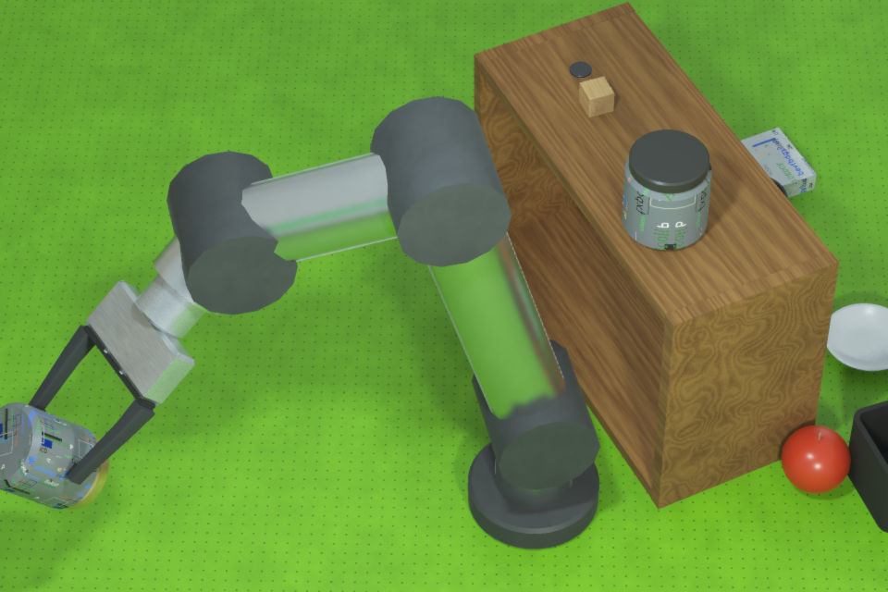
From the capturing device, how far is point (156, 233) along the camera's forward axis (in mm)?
3057

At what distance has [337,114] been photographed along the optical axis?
3191 mm

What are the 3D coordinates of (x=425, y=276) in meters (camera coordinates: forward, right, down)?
(3.006, -0.022, -0.023)

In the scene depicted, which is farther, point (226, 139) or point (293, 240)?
point (226, 139)

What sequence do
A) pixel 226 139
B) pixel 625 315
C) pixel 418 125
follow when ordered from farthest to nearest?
pixel 226 139 → pixel 625 315 → pixel 418 125

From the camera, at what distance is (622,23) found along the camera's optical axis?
2.85 metres

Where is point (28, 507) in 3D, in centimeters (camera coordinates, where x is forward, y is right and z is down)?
(278.3, -45.2, 23.0)

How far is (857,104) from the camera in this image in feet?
10.47

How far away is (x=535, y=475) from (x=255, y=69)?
0.83 m

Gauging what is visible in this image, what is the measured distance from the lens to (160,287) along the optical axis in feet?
8.13

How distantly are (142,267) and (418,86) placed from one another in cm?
44.6

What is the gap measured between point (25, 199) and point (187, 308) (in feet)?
2.25

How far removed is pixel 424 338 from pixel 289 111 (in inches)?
16.30

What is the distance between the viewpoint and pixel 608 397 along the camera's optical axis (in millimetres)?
2857

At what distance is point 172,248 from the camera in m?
2.47

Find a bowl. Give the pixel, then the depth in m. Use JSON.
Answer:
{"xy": [860, 337], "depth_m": 2.929}

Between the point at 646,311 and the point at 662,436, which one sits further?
the point at 646,311

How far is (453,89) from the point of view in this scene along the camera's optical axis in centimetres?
322.0
